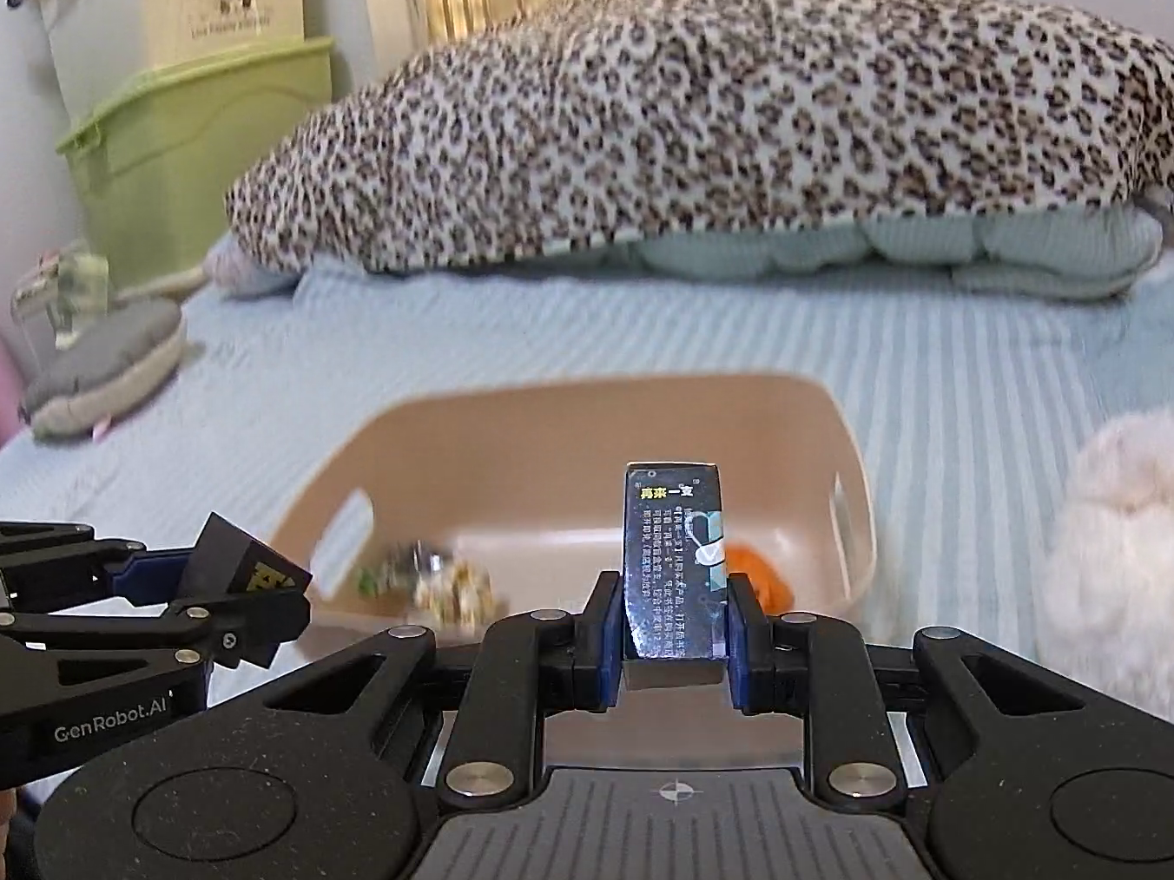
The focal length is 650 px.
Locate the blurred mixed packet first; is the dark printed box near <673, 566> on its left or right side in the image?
right
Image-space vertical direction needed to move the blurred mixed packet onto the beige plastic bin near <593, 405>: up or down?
up
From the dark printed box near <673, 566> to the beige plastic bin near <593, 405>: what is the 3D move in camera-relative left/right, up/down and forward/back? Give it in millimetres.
left 51, up 47 and forward 281
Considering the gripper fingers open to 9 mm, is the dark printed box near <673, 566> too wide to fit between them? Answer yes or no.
yes
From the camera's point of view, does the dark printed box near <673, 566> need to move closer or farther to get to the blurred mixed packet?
farther
